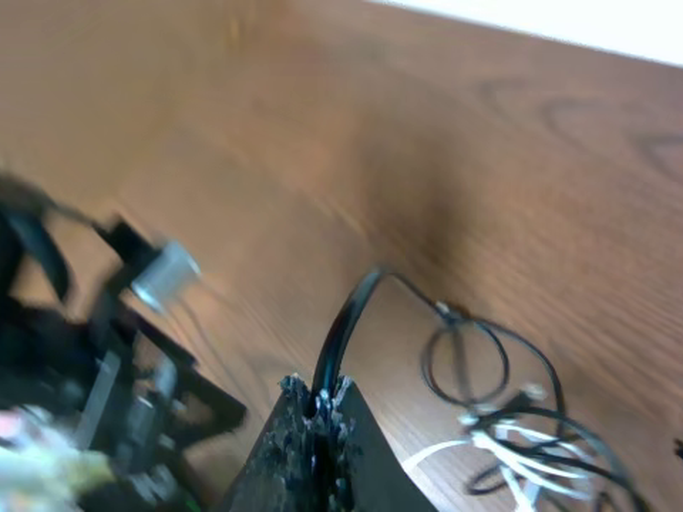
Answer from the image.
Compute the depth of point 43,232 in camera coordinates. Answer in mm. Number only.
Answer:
228
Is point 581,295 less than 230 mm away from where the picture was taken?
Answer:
no
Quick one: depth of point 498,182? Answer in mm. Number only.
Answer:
566
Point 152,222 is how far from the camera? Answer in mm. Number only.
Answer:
783
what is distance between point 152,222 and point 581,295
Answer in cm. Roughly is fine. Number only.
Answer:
65
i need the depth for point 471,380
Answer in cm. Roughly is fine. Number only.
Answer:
50
